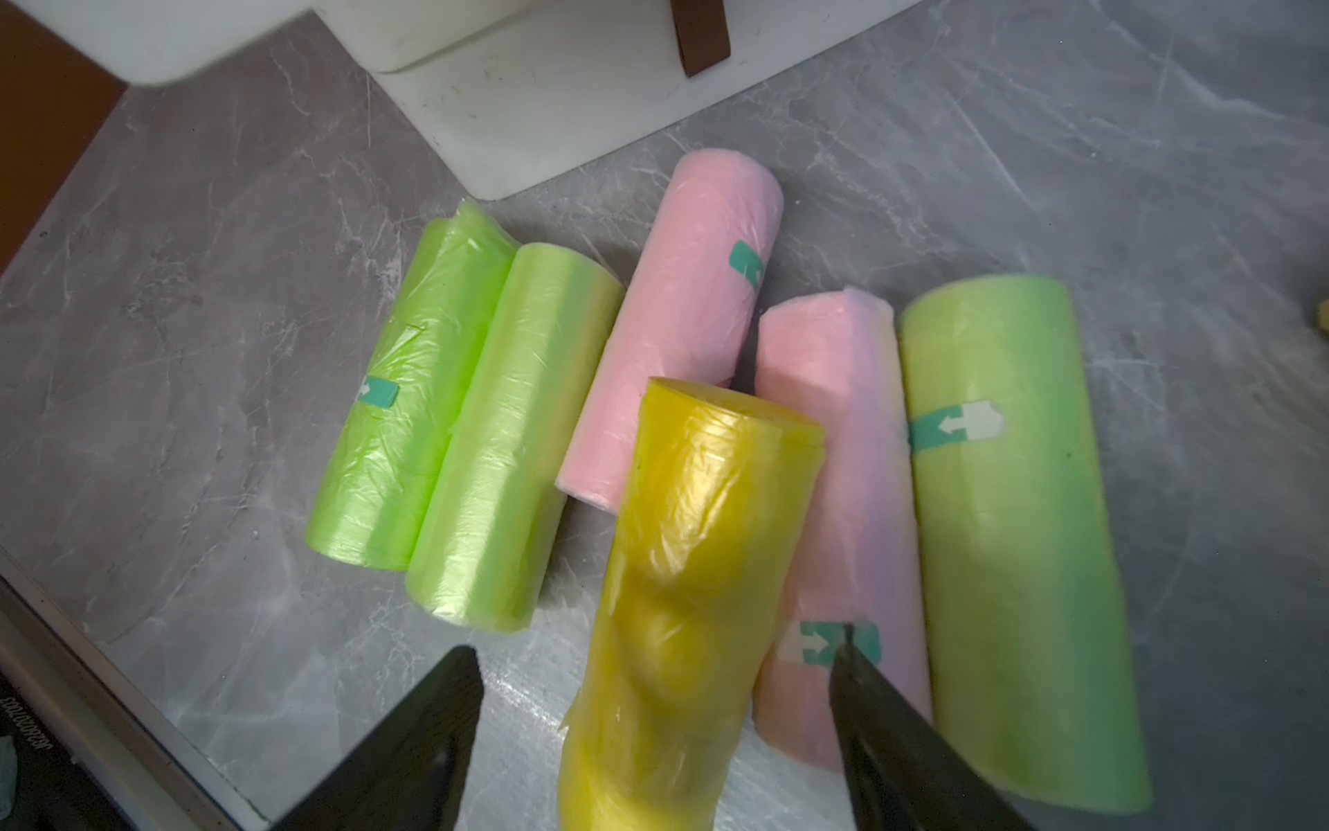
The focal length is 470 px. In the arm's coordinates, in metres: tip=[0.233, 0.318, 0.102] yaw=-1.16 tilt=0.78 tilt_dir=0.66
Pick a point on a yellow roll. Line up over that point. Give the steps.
Yellow roll: at (727, 462)
Where the gripper would land: (670, 658)
Offset right in the picture ~ 0.017 m
Offset up in the picture ~ 0.041 m
Picture right, in the arm's axes = (cos(yaw), sin(yaw)) = (cos(-1.16), sin(-1.16)) = (0.399, -0.917)
Picture up, in the arm's axes = (-sin(yaw), cos(yaw)) = (0.917, 0.399)
Move = offset right * picture right + offset up * picture up = 0.017 * (0.399, -0.917) + 0.041 * (0.917, 0.399) = (0.044, 0.001) m
Goal = tip + move = (0.233, 0.318) + (0.044, 0.001) = (0.277, 0.319) m
Distance to move = sqrt(0.044**2 + 0.001**2) = 0.044 m
Lined up before moving (within 0.02 m)? 0.044 >= 0.02, so no
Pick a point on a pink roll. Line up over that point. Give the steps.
Pink roll: at (685, 316)
Where the gripper would land: (670, 658)
Offset right in the picture ~ 0.000 m
Offset up in the picture ~ 0.096 m
Picture right, in the arm's axes = (cos(yaw), sin(yaw)) = (cos(-1.16), sin(-1.16)) = (0.399, -0.917)
Picture up, in the arm's axes = (-sin(yaw), cos(yaw)) = (0.917, 0.399)
Move = offset right * picture right + offset up * picture up = 0.000 * (0.399, -0.917) + 0.096 * (0.917, 0.399) = (0.088, 0.038) m
Goal = tip + move = (0.233, 0.318) + (0.088, 0.038) = (0.321, 0.356) m
Distance to move = sqrt(0.088**2 + 0.038**2) = 0.096 m
Lined up before moving (within 0.02 m)? 0.096 >= 0.02, so no
